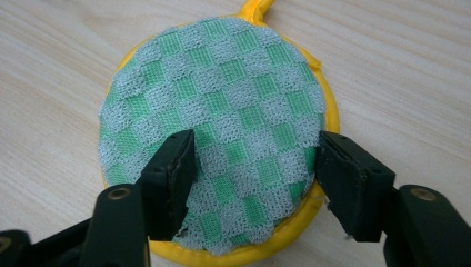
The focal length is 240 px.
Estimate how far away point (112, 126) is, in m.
0.110
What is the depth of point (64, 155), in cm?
13.6
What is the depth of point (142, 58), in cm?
11.3
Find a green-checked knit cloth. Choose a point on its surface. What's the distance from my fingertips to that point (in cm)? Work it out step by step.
Where the fingertips would meet: pixel (254, 151), depth ≈ 11.2 cm
Green-checked knit cloth: pixel (217, 79), depth ≈ 11.0 cm
Ahead = object depth − fingertip depth = 11.0 − 11.2 = -0.2 cm
Right of the fingertips ≈ -1.7 cm
Down from the fingertips ≈ -3.3 cm
Straight-line distance = √(ahead² + right² + down²) = √((-0.2)² + (-1.7)² + (-3.3)²) = 3.7 cm
